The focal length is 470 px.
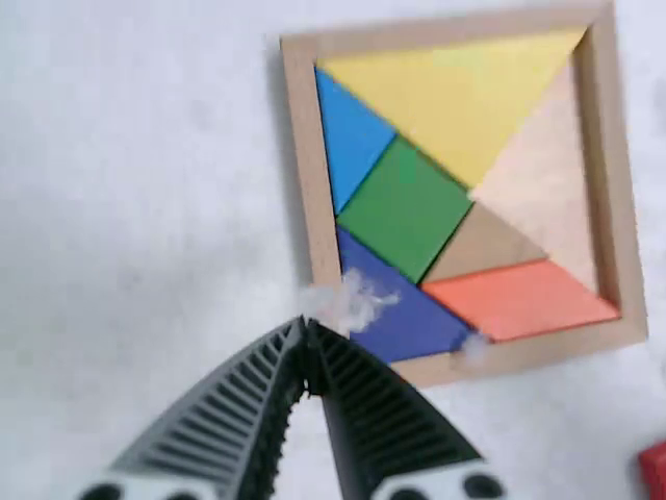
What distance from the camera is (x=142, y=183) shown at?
16.0 cm

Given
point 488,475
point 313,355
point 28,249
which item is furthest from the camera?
point 28,249

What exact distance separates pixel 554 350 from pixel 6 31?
21.9 cm

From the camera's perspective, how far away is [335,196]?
163 millimetres

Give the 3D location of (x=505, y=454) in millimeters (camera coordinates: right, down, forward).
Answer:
(64, 76, 175)

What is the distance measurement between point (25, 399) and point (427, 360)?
0.139 m

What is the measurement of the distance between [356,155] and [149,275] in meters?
0.083

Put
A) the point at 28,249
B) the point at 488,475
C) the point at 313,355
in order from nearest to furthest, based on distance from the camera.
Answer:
the point at 488,475 < the point at 313,355 < the point at 28,249

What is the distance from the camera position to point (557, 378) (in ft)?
0.579

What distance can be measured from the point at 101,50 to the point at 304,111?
7.0 centimetres

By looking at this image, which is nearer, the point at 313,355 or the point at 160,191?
the point at 313,355

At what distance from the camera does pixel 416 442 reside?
87 mm

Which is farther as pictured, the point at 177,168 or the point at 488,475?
the point at 177,168

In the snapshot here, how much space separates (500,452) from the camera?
6.89 inches

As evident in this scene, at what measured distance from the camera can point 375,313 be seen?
16.5cm

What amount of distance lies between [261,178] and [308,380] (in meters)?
0.075

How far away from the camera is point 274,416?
0.097 metres

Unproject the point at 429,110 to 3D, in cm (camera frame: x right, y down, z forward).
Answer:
(3.4, -4.9, 16.6)

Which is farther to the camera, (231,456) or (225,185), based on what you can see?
(225,185)

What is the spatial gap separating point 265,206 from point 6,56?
0.097m

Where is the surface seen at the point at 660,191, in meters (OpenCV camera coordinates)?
(0.122, -0.022, 0.176)

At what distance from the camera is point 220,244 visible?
6.44 inches

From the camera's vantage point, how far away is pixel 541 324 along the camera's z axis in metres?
0.171
